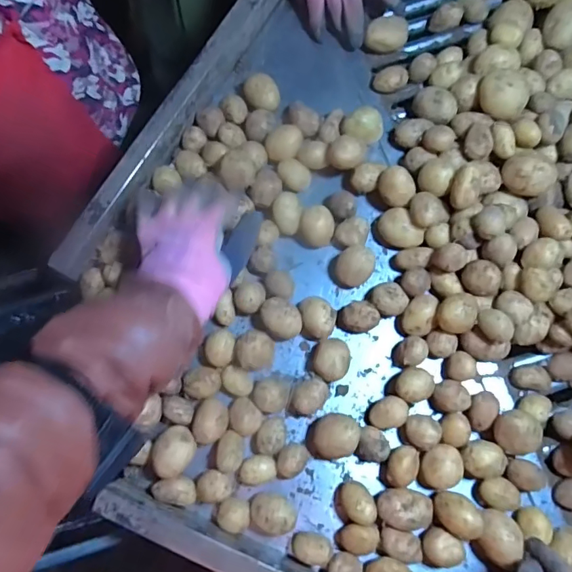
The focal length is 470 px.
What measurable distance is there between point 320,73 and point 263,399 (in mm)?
445

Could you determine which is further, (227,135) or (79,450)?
(227,135)

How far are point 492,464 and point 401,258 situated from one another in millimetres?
234

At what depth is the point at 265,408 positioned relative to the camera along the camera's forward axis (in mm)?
502

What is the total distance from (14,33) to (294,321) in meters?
0.435

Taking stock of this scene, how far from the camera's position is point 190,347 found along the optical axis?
43.3 centimetres

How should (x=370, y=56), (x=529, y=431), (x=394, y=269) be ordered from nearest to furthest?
1. (x=529, y=431)
2. (x=394, y=269)
3. (x=370, y=56)

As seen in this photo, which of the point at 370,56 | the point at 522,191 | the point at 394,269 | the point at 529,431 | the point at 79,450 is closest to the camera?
the point at 79,450

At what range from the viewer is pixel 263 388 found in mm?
506

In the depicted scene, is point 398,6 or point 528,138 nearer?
point 528,138

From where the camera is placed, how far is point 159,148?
0.581 meters

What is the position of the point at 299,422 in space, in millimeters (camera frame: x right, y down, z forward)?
(15, 150, 518)

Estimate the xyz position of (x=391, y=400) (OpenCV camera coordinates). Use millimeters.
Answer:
(114, 124, 509)

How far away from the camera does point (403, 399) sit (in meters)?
0.498

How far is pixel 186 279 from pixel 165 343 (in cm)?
6.8

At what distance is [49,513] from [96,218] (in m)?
0.340

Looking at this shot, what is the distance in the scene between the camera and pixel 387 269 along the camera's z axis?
0.563 meters

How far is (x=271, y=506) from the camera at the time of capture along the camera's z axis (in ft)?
1.571

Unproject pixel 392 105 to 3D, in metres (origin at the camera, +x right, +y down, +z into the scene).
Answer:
(0.141, -0.240, 0.623)

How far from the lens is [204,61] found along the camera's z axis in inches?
23.34

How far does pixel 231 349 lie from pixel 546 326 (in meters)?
0.340

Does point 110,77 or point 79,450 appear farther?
point 110,77

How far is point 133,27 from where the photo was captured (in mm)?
1393
